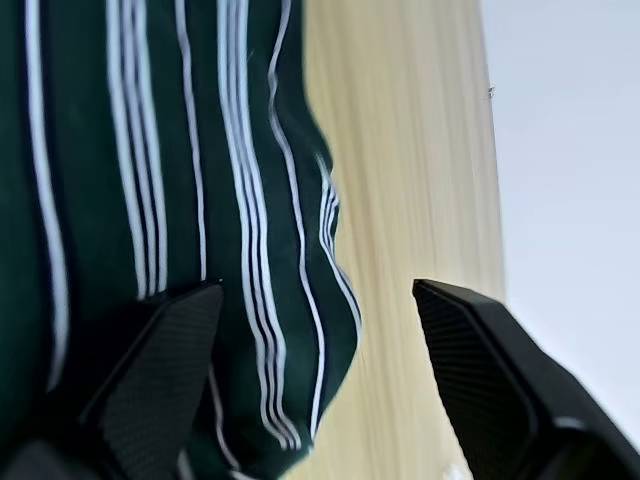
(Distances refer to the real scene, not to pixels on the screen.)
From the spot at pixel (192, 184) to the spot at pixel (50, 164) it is 35 mm.
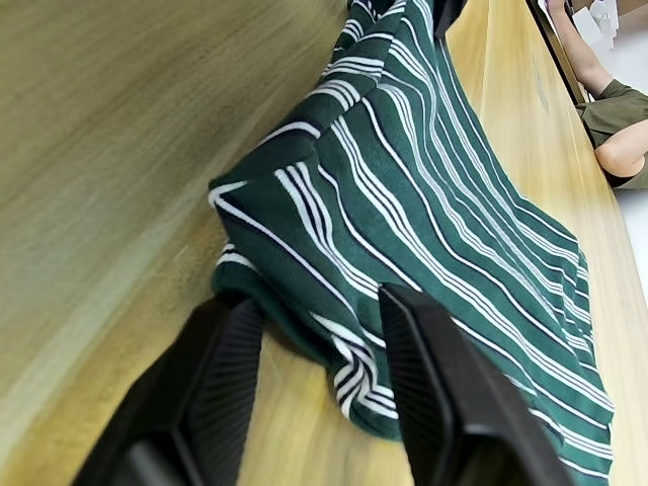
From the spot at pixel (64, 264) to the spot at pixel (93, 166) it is 26 mm.
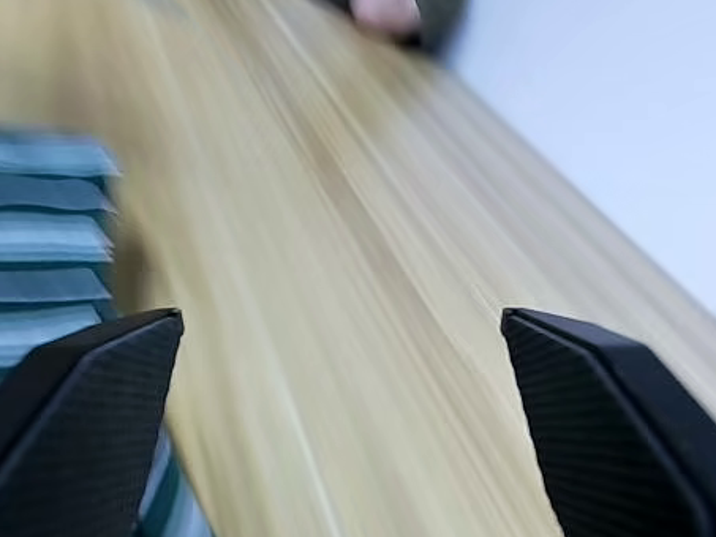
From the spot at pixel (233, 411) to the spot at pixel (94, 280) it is 78 mm.
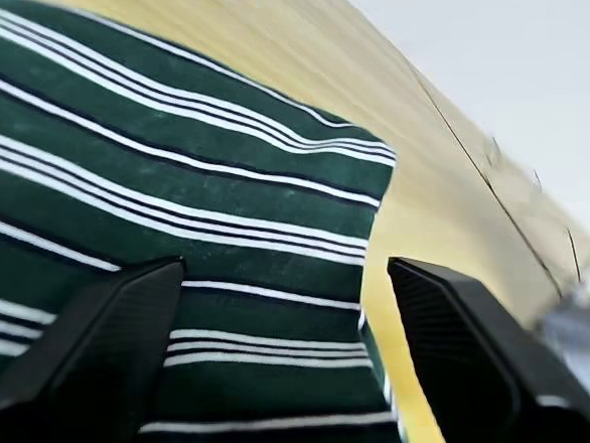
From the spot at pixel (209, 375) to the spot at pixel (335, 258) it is 66 mm.
